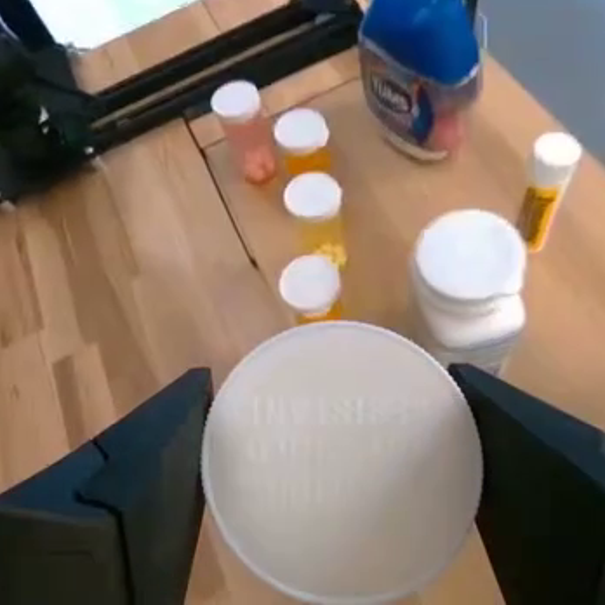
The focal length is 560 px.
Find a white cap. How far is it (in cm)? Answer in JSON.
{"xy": [470, 251], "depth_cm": 20.9}
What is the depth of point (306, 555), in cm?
8.3
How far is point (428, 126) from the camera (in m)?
0.299
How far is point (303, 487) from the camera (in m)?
0.086
